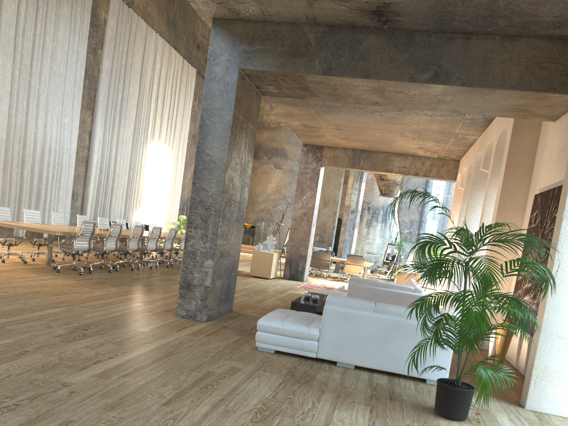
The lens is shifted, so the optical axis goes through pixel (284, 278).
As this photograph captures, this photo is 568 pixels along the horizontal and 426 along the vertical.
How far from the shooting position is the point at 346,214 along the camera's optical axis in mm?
19590

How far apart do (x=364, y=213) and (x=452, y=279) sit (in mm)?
15776

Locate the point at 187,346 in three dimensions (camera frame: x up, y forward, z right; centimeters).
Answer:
(-70, 506, -101)

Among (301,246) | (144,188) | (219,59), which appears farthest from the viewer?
(144,188)

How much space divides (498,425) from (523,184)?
4.42 meters

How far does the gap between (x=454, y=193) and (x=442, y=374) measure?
919cm

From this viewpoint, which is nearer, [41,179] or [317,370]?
[317,370]

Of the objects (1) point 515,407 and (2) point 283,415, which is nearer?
(2) point 283,415

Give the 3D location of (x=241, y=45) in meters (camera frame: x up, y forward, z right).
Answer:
(2.92, 6.11, -0.54)

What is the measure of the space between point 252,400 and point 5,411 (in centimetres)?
166

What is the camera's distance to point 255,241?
38.5m

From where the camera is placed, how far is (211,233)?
20.8 feet

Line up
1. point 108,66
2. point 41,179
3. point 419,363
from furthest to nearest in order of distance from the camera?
point 108,66, point 41,179, point 419,363

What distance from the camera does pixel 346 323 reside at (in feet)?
16.7

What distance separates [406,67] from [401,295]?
373 cm

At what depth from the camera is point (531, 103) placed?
19.2 feet

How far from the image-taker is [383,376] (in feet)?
16.4

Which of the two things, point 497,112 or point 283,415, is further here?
point 497,112

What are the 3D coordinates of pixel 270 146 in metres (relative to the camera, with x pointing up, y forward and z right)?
(7.47, 27.53, -0.77)

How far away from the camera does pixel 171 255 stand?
1500 centimetres

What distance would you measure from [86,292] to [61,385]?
4.14 metres

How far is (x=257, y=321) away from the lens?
6.99m

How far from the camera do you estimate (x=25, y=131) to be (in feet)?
46.0
